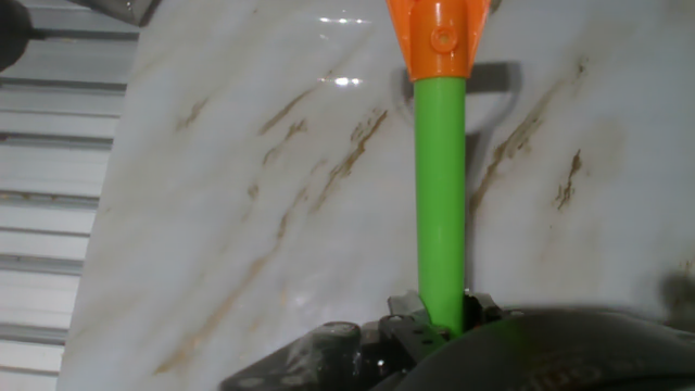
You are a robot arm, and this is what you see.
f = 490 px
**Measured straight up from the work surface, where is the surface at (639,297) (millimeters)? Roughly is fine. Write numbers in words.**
zero millimetres

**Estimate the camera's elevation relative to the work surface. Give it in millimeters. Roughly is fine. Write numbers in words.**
three hundred twenty-one millimetres

